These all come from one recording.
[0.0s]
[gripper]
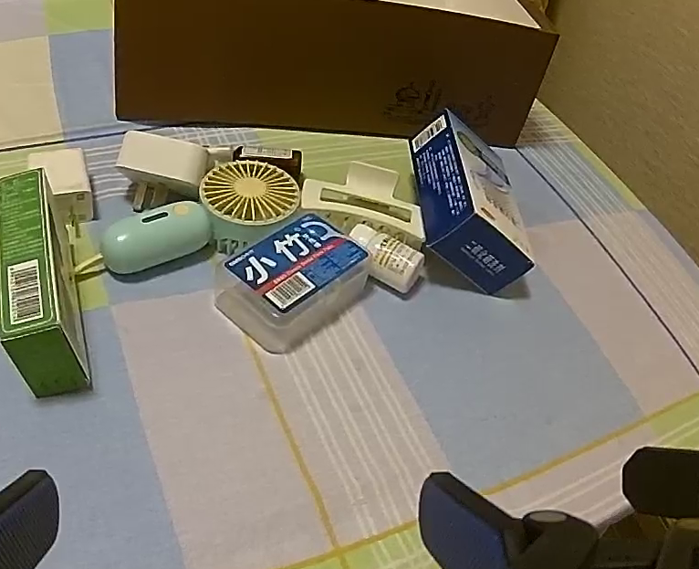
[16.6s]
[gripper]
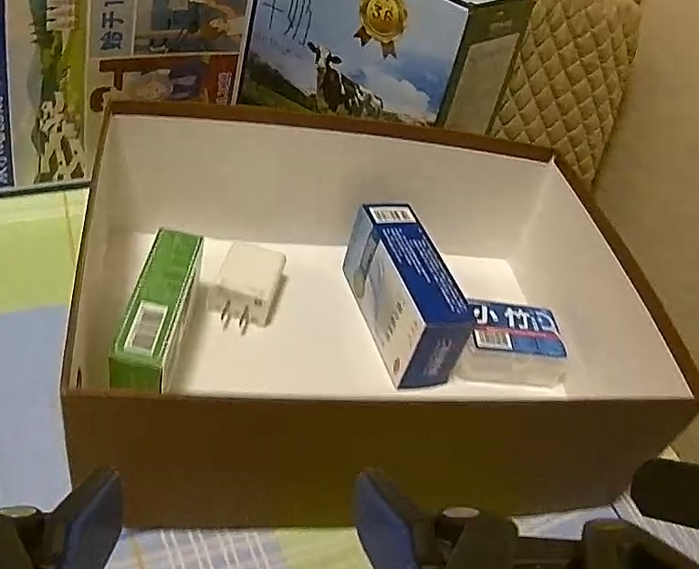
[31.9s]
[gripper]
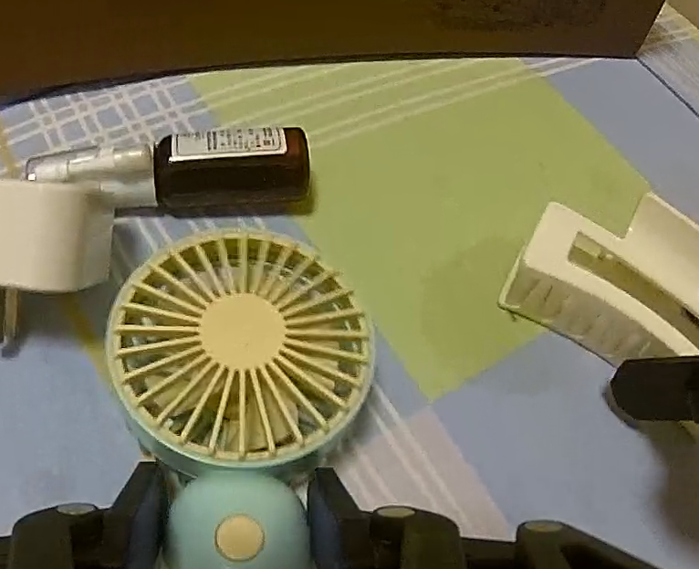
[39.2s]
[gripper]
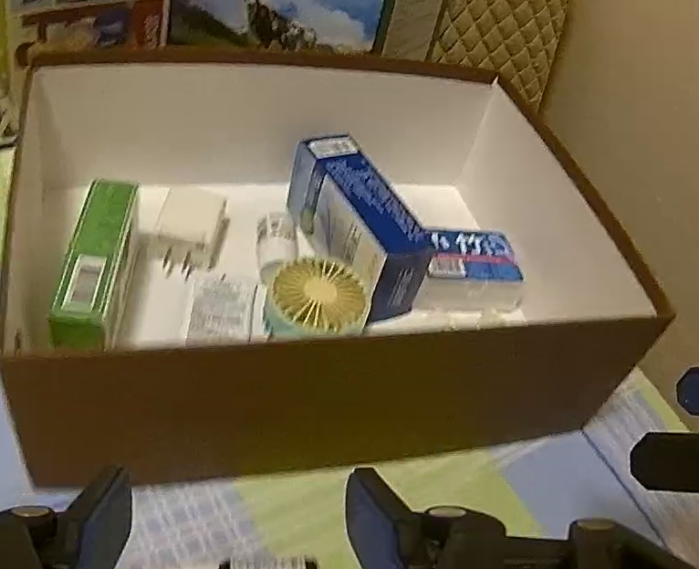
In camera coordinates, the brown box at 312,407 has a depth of 12.3 in.
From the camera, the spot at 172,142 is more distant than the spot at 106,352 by 8.7 in.
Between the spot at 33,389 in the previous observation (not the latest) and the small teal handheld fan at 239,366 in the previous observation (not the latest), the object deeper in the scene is the spot at 33,389 in the previous observation (not the latest).
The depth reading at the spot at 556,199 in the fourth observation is 17.8 in.
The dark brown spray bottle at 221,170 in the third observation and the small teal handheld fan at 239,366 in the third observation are 3.1 in apart.
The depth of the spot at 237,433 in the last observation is 12.3 in.
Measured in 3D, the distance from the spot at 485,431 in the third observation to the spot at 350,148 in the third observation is 4.5 in.
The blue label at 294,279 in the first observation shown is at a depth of 14.8 in.
